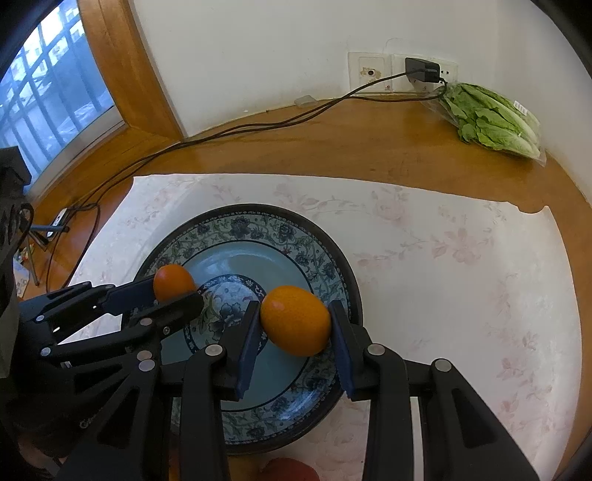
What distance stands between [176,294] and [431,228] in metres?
0.198

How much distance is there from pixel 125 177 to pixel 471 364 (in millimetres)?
548

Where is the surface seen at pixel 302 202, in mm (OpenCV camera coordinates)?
(6, -42, 206)

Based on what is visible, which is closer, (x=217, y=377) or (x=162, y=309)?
(x=217, y=377)

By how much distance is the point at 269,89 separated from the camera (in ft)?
1.112

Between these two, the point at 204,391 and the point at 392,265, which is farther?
the point at 392,265

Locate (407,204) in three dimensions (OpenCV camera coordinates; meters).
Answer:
(0.099, -0.039, 0.183)

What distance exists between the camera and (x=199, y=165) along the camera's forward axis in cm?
29.6

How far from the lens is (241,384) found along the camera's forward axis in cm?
6.4

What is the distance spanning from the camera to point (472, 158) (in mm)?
218

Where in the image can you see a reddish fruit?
(289, 470)

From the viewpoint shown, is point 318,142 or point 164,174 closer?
point 318,142

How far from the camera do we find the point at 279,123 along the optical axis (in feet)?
1.059

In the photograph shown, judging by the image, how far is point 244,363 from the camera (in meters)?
0.071

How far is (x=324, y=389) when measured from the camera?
102 millimetres

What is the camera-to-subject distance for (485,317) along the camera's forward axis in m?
0.112

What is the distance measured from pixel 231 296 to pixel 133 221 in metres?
0.196

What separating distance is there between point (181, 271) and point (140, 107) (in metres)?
0.365
